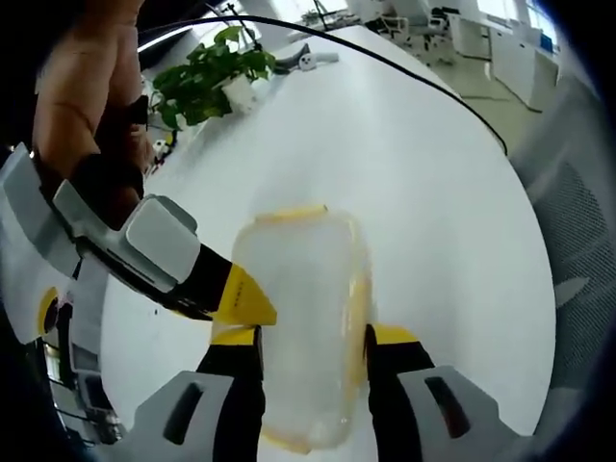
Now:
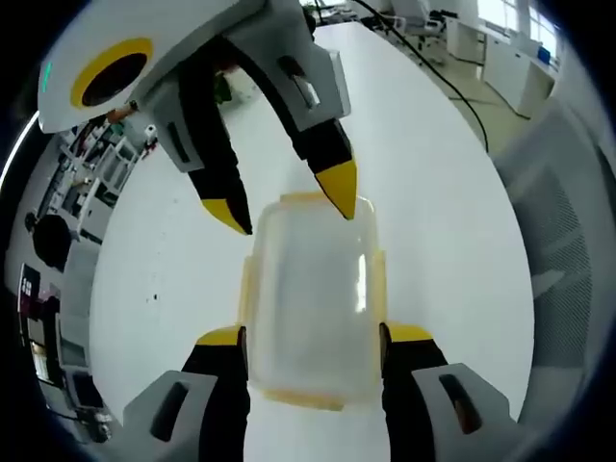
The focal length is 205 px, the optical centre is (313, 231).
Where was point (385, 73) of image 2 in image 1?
[387, 72]
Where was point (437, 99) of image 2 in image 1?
[443, 94]
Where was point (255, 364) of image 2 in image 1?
hidden
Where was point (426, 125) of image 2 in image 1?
[433, 123]
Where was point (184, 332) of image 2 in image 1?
[180, 349]
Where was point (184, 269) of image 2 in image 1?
hidden
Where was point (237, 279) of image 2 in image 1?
hidden
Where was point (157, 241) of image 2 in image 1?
hidden
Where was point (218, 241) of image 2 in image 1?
hidden
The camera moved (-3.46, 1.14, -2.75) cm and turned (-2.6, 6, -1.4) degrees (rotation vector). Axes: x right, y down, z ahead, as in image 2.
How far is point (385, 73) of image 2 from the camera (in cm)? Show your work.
Match in image 1: (387, 72)
Lens distortion: too large to triangulate
Estimated depth ≈ 38.4 cm
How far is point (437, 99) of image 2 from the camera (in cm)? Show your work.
Match in image 1: (443, 94)
Lens distortion: too large to triangulate
Estimated depth ≈ 30.1 cm
